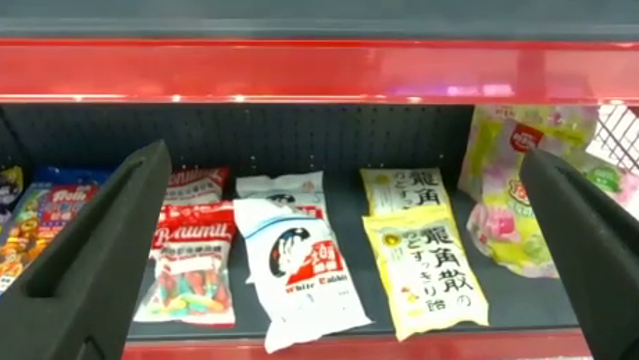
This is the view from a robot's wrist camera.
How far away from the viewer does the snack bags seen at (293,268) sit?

around 572mm

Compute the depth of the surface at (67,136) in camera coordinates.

around 687mm

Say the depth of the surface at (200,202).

around 669mm

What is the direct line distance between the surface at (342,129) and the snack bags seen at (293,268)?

around 224mm

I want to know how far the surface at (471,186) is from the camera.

around 699mm

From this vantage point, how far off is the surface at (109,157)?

around 717mm

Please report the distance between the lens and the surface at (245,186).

around 690mm

